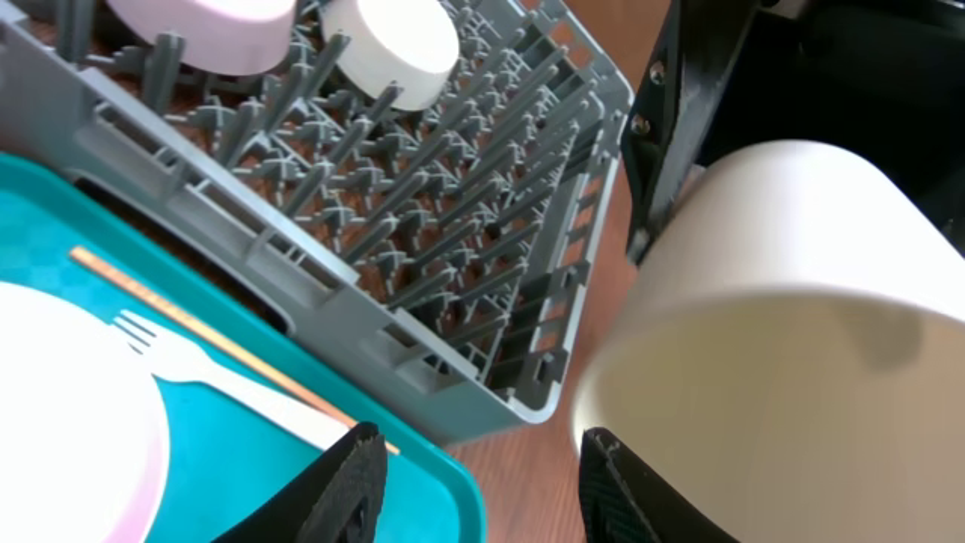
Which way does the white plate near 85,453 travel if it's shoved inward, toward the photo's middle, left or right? Right.
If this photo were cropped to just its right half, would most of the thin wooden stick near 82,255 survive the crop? No.
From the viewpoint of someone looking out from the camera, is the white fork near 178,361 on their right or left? Left.
